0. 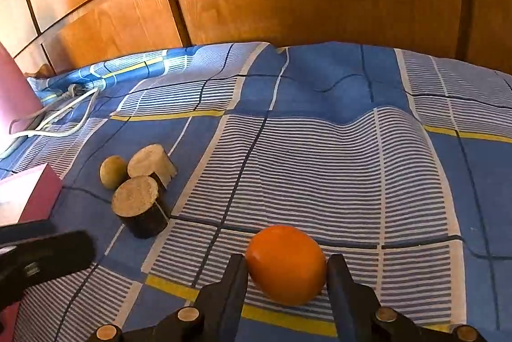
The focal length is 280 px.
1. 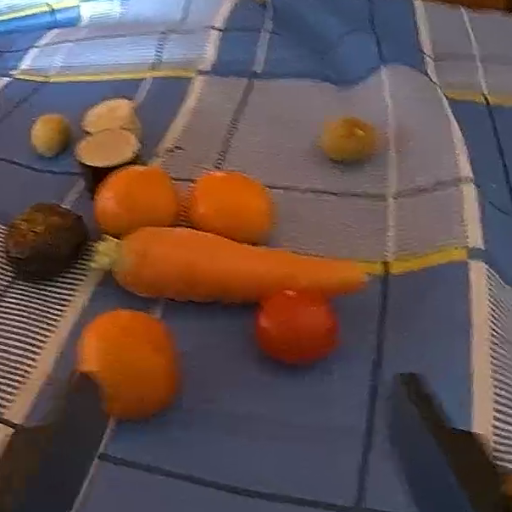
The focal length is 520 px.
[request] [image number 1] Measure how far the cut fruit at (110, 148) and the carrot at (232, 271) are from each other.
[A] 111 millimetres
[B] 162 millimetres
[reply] [A] 111 millimetres
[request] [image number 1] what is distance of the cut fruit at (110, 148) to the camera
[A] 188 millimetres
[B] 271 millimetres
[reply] [B] 271 millimetres
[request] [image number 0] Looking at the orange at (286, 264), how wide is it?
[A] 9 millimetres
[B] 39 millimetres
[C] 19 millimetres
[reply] [B] 39 millimetres
